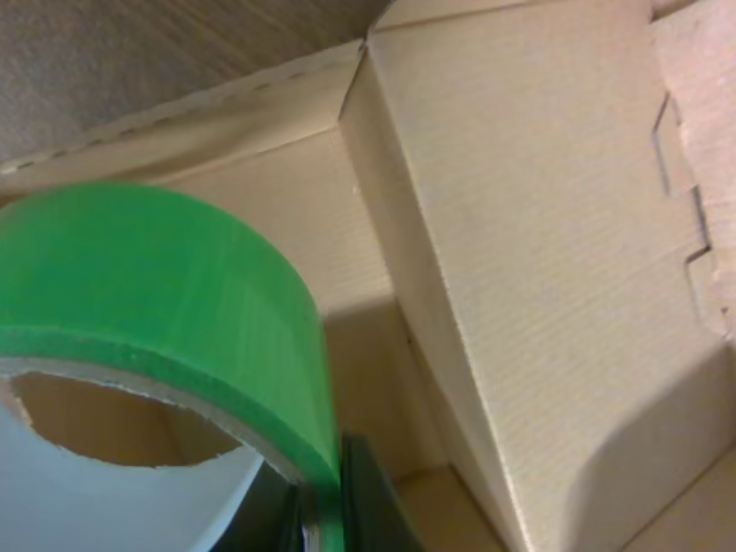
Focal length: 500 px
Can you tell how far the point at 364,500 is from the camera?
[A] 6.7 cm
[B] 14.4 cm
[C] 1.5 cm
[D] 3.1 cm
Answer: A
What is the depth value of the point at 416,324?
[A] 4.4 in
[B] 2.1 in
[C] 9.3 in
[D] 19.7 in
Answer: C
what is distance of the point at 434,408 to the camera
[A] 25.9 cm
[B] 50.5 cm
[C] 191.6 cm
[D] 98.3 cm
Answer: A
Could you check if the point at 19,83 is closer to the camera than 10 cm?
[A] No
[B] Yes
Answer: A
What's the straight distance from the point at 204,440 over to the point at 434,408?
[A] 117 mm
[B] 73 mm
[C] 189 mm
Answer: A
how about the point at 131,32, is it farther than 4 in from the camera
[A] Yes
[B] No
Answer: A
